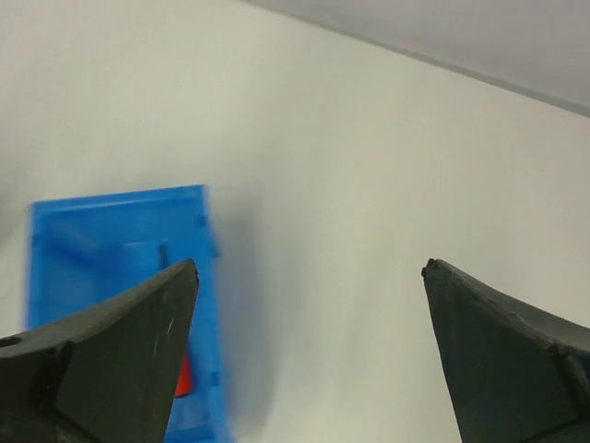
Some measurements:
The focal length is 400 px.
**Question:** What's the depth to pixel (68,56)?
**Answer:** 21 inches.

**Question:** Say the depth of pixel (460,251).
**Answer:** 19 inches.

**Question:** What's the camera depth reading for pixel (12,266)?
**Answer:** 17 inches.

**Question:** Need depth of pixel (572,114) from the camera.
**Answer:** 22 inches.

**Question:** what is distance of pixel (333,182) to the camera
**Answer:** 20 inches.

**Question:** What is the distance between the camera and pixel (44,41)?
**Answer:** 21 inches.

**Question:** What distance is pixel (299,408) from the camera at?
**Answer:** 16 inches.

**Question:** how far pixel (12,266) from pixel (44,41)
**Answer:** 12 inches.

